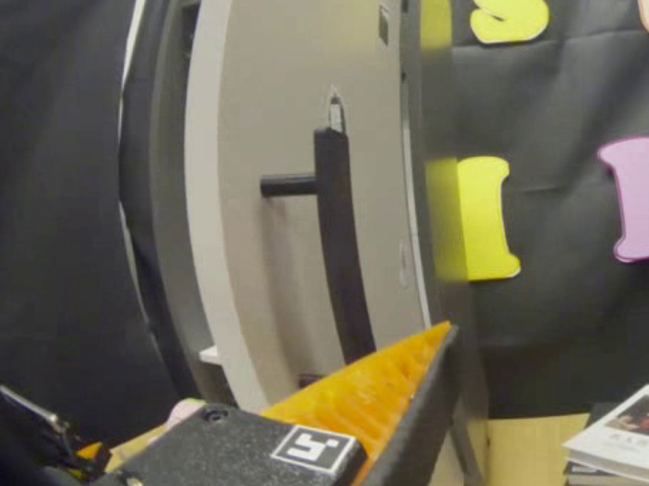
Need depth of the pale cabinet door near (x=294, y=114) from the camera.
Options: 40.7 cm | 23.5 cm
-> 23.5 cm
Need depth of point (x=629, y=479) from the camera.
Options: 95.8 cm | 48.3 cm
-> 48.3 cm
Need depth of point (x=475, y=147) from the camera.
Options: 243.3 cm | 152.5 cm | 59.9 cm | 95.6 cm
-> 95.6 cm
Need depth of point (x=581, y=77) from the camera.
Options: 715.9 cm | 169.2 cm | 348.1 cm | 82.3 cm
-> 82.3 cm
